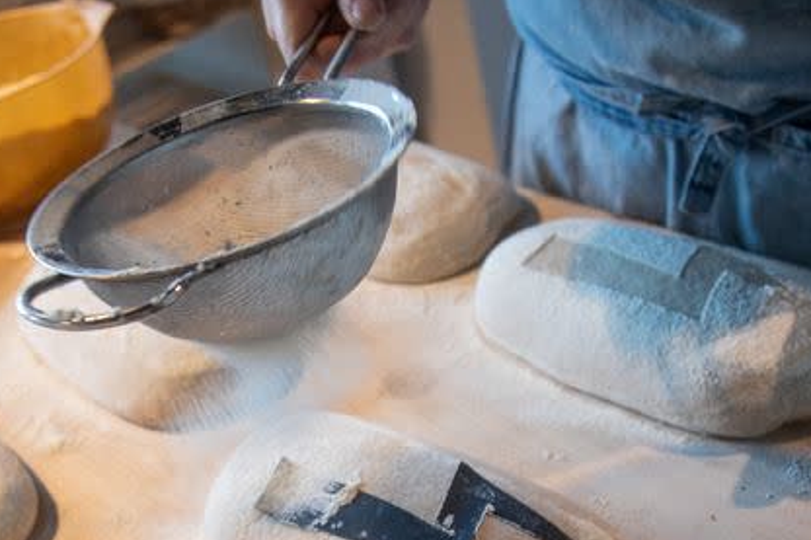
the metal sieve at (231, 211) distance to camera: 102.9 centimeters
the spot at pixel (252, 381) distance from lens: 112.2 centimeters
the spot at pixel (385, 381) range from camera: 112.1 centimeters
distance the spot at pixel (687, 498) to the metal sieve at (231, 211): 33.7 centimeters
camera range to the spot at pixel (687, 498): 98.7 centimeters
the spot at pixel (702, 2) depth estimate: 104.7 centimeters
